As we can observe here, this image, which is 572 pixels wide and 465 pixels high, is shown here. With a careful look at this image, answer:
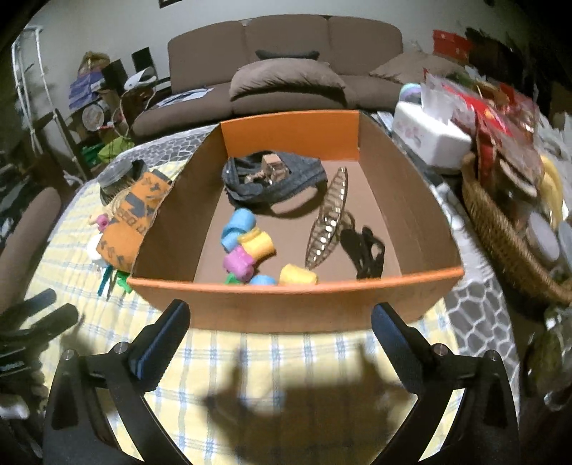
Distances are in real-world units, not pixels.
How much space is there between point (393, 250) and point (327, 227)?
0.293 feet

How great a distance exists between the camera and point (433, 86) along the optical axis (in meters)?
0.312

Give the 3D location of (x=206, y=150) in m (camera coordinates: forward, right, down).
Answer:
(0.288, -0.109, -0.127)

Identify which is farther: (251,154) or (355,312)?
(251,154)

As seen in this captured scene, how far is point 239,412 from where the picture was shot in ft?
0.496

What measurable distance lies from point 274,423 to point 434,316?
193 mm

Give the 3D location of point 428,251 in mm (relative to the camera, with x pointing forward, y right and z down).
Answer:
(172, 136, 11)

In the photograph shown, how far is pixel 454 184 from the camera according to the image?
1.063 feet

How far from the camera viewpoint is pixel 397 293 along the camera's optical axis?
0.127m

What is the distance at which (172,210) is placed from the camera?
212 millimetres

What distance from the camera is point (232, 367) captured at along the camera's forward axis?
0.182 metres

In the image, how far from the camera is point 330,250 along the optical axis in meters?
0.247

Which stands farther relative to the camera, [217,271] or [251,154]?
[251,154]

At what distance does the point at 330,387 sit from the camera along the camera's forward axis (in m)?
0.162

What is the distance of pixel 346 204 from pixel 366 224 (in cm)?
4.2

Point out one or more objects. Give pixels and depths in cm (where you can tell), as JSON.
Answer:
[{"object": "wicker basket", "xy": [501, 236]}, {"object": "grey band", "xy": [275, 182]}, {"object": "gold hair clip", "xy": [327, 222], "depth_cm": 24.5}]

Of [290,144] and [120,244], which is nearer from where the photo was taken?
[120,244]

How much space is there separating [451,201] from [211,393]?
0.429 m
